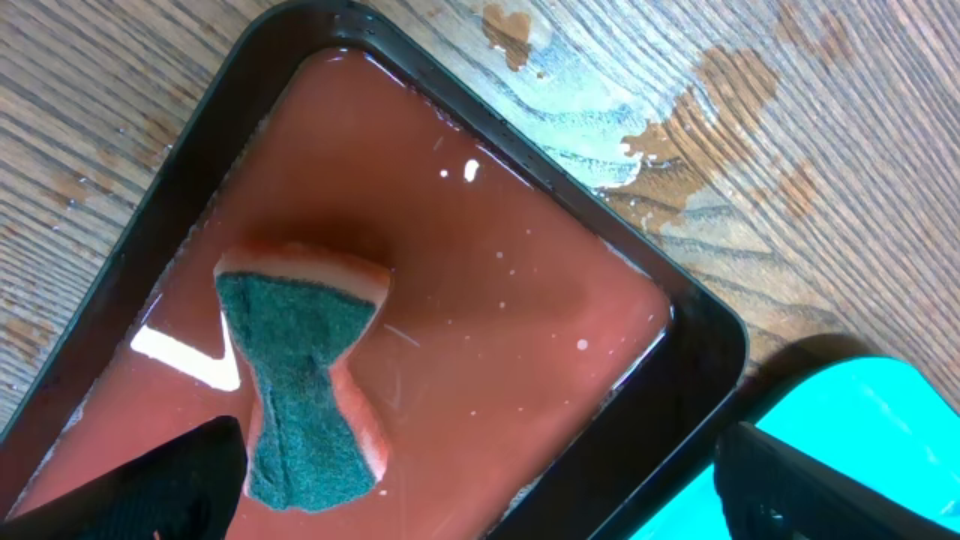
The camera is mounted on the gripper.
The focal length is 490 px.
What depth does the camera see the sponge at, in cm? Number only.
15.0
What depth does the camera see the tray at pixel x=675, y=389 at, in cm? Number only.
19.2
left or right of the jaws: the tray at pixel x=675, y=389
right
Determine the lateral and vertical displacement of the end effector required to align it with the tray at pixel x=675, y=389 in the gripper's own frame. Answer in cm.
7.7 right / 5.4 down
